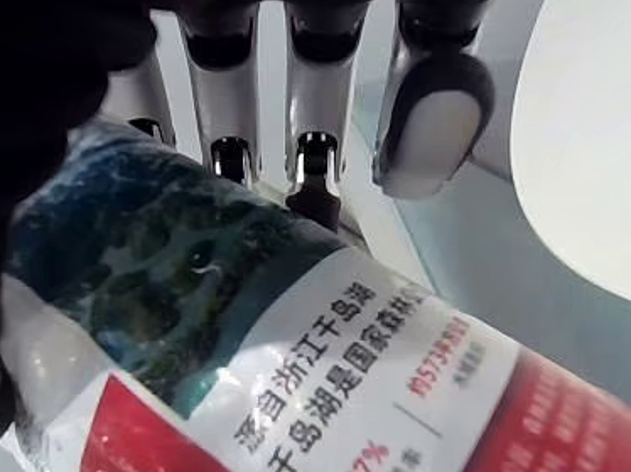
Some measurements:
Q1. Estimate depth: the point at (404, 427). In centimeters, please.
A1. 6.3 cm

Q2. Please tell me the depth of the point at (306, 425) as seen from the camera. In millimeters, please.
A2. 63 mm

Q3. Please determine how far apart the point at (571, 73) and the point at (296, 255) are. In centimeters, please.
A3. 37.1 cm

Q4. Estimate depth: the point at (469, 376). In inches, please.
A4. 2.7 in

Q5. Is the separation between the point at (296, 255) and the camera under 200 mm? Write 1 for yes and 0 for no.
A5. 1

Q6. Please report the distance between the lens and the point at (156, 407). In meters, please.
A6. 0.068 m

